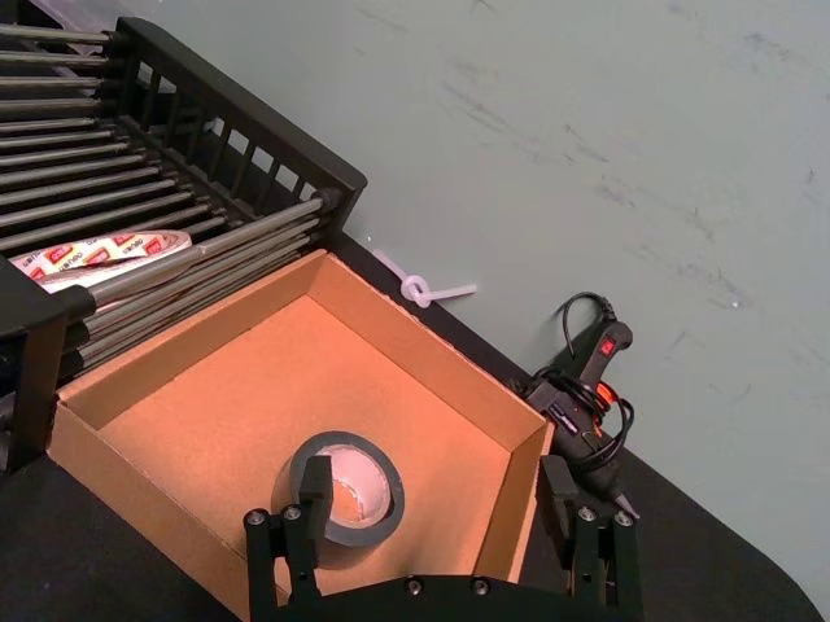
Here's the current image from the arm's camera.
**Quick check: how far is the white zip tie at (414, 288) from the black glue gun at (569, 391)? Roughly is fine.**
156 mm

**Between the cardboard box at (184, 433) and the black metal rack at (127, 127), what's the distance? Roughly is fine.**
272 mm

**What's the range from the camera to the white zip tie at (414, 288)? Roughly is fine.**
440 mm

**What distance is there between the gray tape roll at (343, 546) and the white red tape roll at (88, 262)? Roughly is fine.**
202 mm

